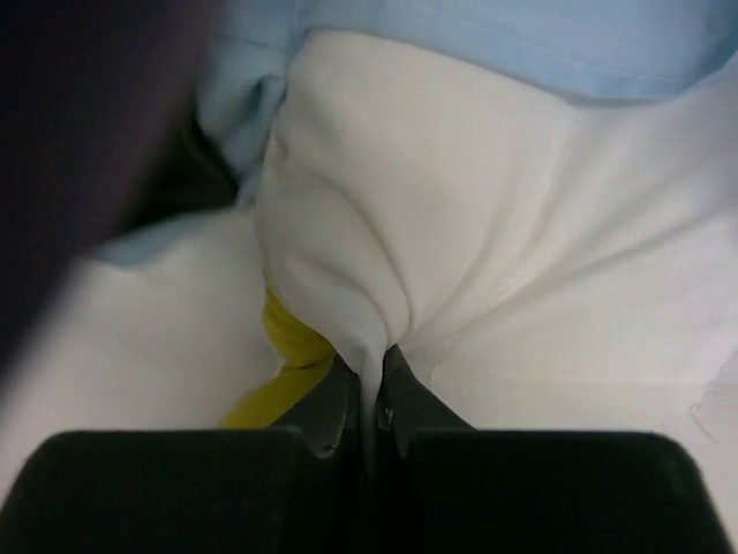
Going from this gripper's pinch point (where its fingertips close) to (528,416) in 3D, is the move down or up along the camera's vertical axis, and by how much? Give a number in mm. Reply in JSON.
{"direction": "down", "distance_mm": 34}

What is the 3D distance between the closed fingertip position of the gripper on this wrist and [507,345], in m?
0.071

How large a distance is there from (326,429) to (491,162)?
135 millimetres

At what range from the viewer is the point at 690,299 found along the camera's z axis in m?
0.190

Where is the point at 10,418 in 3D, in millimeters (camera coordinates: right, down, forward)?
(-182, 69, 223)

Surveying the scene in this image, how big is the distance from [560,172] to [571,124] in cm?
2.1

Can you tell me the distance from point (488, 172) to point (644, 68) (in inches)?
3.10

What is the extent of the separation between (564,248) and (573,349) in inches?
1.69

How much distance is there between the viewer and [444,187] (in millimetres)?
171

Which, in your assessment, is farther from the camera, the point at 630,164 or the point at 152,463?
the point at 630,164

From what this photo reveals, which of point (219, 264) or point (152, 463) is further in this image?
point (219, 264)

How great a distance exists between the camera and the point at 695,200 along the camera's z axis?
0.185 meters

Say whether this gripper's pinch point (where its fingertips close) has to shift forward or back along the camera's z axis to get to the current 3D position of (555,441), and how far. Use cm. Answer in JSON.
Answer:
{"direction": "back", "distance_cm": 11.5}

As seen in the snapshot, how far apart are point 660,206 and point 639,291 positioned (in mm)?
36

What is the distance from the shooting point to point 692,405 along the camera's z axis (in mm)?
194

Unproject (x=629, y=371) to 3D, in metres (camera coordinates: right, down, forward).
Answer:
(0.110, 0.039, 0.194)

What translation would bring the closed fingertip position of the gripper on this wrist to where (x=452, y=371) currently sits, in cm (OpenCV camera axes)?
(3.4, 1.5, 4.0)

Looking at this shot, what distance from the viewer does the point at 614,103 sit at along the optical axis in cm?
18.5

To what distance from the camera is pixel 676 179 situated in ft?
0.609

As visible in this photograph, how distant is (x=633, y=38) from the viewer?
17.9 centimetres

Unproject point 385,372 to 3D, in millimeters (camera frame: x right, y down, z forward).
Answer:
(3, 23, 112)

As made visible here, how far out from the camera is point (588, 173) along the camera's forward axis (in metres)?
0.185

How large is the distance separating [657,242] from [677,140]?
0.043 meters

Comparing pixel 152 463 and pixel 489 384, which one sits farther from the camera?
pixel 489 384

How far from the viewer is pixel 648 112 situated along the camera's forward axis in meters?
0.187
